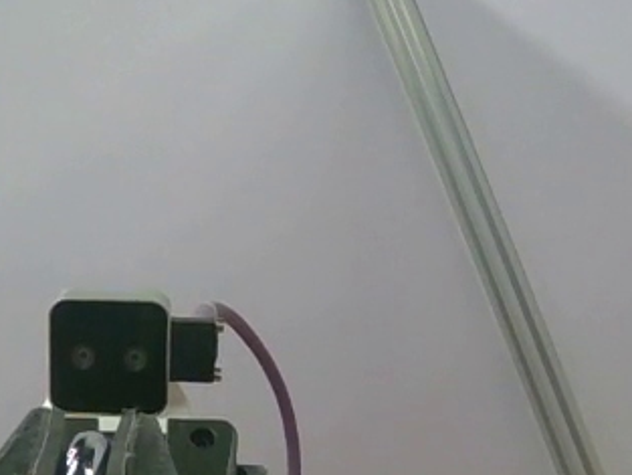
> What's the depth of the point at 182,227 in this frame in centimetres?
84.0 cm
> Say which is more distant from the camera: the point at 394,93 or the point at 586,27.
the point at 394,93
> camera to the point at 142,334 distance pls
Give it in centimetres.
29.8 cm
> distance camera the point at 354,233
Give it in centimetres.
92.6 cm
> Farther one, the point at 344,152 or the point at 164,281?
the point at 344,152
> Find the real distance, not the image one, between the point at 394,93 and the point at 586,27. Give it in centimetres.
20.7 cm
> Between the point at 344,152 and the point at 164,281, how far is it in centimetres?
24.4 cm
